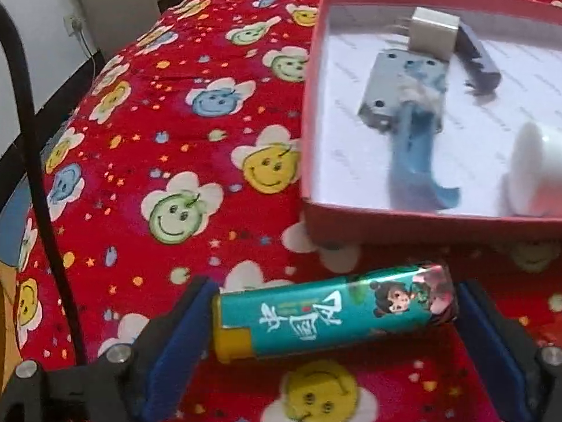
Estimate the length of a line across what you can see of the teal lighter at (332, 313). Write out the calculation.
True span ≈ 2.2 cm
Opposite edges: (327, 279), (337, 347)
Apparent span = √((337 − 327)² + (347 − 279)²) = 69 px
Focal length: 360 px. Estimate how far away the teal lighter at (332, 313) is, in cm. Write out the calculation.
Depth = focal length × true span ÷ apparent span = 360 × 2.2 ÷ 69 = 11.5 cm
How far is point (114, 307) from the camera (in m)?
0.125
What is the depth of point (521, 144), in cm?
13.5
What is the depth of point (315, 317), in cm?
10.5
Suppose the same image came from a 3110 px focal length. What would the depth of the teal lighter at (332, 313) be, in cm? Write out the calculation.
Depth = focal length × true span ÷ apparent span = 3110 × 2.2 ÷ 69 = 99.2 cm
